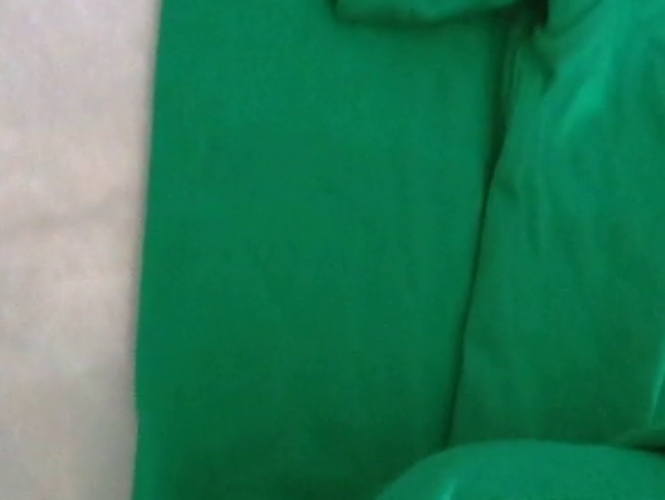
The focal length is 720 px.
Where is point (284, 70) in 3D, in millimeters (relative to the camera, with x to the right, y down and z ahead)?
(-13, -50, 209)

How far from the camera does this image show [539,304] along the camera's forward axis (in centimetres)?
23.8

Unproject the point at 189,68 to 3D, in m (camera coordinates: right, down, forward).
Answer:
(-0.037, -0.047, 0.198)

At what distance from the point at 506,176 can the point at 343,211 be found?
2.38 inches

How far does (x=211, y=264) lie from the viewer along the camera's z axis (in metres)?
0.195

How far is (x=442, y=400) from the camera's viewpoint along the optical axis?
219 millimetres

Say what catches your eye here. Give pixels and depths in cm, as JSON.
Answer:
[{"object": "green t-shirt", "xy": [330, 211], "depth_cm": 21.2}]

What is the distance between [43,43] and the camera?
7.34 inches

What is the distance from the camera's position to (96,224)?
0.187 meters

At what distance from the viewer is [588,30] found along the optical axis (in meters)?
0.241

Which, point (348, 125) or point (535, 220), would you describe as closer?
point (348, 125)

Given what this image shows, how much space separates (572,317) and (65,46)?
0.174 meters

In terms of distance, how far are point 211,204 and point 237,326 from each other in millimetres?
33

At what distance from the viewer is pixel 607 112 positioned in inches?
10.15

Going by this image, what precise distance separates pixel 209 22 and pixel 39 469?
0.123 m

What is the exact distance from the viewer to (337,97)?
0.708ft

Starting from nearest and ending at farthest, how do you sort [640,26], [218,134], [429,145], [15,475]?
1. [15,475]
2. [218,134]
3. [429,145]
4. [640,26]
